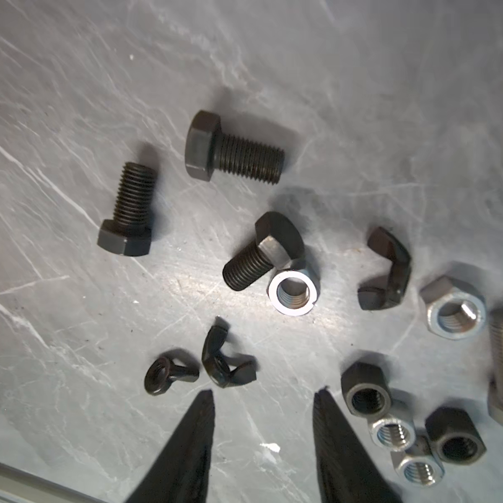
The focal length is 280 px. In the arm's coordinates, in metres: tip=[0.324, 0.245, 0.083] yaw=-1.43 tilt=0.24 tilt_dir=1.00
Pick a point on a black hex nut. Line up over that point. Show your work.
Black hex nut: at (452, 434)
Where the gripper would land: (285, 321)
Gap right in the image: about 0.089 m
Gap up in the image: about -0.052 m
Image right, in the arm's axes = (cos(yaw), sin(yaw)) = (cos(-1.43), sin(-1.43)) = (0.140, -0.990)
Image up, in the arm's axes = (-sin(yaw), cos(yaw)) = (0.990, 0.140)
Move = gap right * image right + gap up * image up = 0.089 * (0.140, -0.990) + (-0.052) * (0.990, 0.140) = (-0.039, -0.095) m
Goal = tip + move = (0.324, 0.245) + (-0.039, -0.095) = (0.285, 0.150) m
Distance to move = sqrt((-0.039)^2 + (-0.095)^2) = 0.103 m
Lined up to begin with (within 0.02 m)? 0.103 >= 0.02, so no
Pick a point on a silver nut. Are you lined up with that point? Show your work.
Silver nut: at (452, 301)
Where the gripper would land: (285, 321)
Gap right in the image: about 0.080 m
Gap up in the image: about 0.014 m
Image right, in the arm's axes = (cos(yaw), sin(yaw)) = (cos(-1.43), sin(-1.43)) = (0.140, -0.990)
Image up, in the arm's axes = (-sin(yaw), cos(yaw)) = (0.990, 0.140)
Move = gap right * image right + gap up * image up = 0.080 * (0.140, -0.990) + 0.014 * (0.990, 0.140) = (0.025, -0.077) m
Goal = tip + move = (0.324, 0.245) + (0.025, -0.077) = (0.349, 0.168) m
Distance to move = sqrt(0.025^2 + (-0.077)^2) = 0.081 m
Lined up (within 0.02 m)? 0.081 >= 0.02, so no
